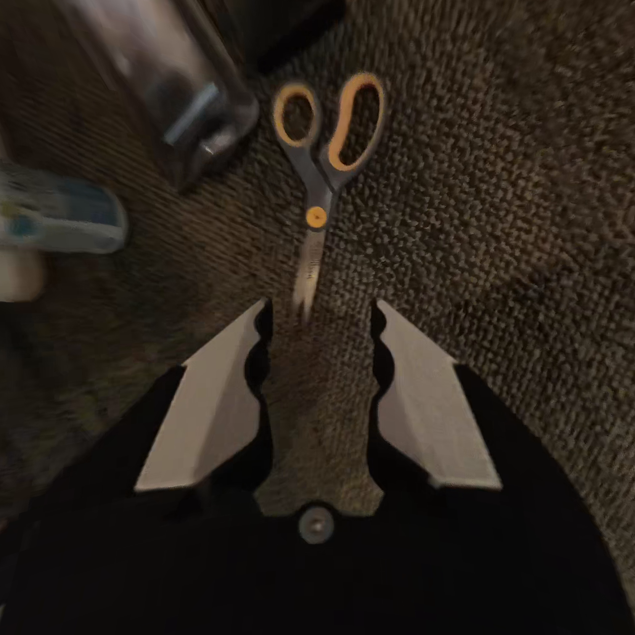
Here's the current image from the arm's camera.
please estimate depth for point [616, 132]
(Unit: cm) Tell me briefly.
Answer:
It's 16.3 cm away.
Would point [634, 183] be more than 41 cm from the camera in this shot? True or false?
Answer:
False.
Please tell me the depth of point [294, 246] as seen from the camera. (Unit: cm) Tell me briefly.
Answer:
It's 24.1 cm away.
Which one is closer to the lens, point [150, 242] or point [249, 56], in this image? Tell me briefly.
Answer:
Should be point [249, 56].
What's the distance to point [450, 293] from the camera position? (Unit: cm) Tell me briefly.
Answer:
Somewhere near 20.9 cm.
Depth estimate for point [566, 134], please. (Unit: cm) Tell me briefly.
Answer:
Estimated at 16.7 cm.
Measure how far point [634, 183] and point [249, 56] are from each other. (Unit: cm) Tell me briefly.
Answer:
It's about 24.8 cm.
